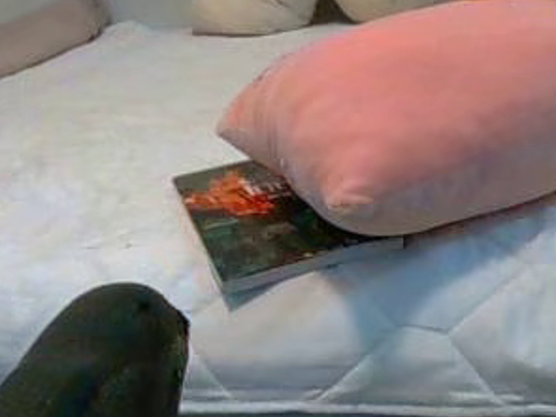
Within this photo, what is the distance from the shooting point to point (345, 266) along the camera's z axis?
0.552m

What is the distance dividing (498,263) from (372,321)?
4.07 inches

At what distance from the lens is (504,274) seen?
0.529 m

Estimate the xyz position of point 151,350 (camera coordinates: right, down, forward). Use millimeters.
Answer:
(-14, 16, 90)

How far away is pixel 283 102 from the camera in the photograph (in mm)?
576

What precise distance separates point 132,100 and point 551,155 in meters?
0.662

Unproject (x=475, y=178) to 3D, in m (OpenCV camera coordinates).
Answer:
(0.135, -0.021, 0.516)

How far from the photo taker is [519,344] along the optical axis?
492 millimetres

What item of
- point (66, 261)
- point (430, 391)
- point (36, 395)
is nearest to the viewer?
point (36, 395)

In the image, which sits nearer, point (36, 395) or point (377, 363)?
point (36, 395)

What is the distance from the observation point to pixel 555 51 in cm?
55.6

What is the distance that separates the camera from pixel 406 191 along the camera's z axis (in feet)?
1.600

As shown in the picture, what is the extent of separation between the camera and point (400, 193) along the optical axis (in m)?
0.486

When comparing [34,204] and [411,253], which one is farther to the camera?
[34,204]

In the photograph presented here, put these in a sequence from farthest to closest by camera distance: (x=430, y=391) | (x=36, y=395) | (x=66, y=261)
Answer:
(x=66, y=261), (x=430, y=391), (x=36, y=395)

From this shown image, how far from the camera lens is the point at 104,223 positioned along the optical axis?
65.7 centimetres

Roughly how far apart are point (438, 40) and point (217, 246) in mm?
227

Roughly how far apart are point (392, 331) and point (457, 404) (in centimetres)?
6.5

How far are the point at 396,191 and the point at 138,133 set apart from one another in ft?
1.605

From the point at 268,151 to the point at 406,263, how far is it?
5.44 inches

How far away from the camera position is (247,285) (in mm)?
547

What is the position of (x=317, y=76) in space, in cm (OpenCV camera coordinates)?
(3.0, -9.6, 56.9)
